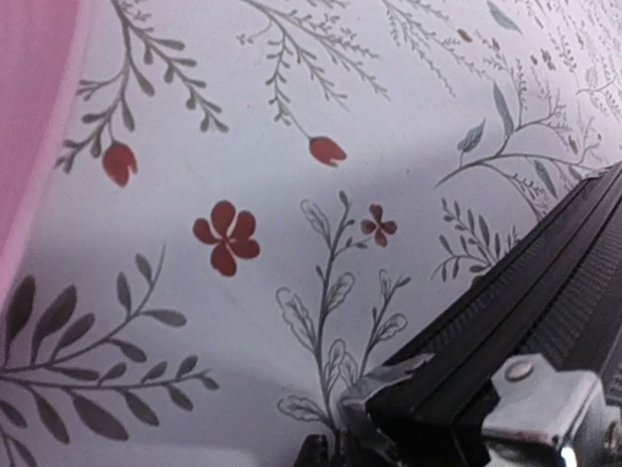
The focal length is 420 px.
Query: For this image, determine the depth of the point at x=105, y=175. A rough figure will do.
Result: 9 cm
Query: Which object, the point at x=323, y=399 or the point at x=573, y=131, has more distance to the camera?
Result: the point at x=573, y=131
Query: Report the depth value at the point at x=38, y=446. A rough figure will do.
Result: 7 cm
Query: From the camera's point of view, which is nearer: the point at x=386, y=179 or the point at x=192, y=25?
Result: the point at x=192, y=25
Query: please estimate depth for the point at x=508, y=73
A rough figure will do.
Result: 18 cm
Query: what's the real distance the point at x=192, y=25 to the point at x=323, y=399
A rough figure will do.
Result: 11 cm
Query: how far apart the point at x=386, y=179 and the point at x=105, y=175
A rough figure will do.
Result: 8 cm
